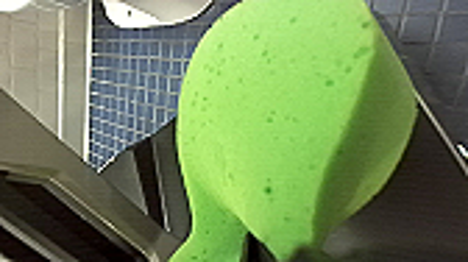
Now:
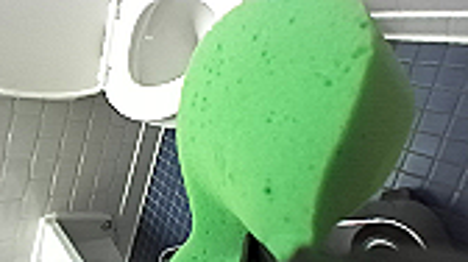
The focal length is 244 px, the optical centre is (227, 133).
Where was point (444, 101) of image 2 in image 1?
out of view
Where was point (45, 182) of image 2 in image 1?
out of view
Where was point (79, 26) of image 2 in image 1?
out of view
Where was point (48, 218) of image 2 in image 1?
out of view
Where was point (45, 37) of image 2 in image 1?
out of view
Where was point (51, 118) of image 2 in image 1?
out of view
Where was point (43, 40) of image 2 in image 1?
out of view
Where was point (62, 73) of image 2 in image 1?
out of view
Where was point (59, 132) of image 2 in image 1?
out of view
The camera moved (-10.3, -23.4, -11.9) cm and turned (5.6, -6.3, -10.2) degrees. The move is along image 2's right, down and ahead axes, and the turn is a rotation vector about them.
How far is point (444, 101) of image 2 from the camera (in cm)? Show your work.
In image 1: out of view, so can't triangulate
Depth by eye: about 55.1 cm
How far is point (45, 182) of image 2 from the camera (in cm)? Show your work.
In image 1: out of view, so can't triangulate
Depth by eye: about 90.7 cm
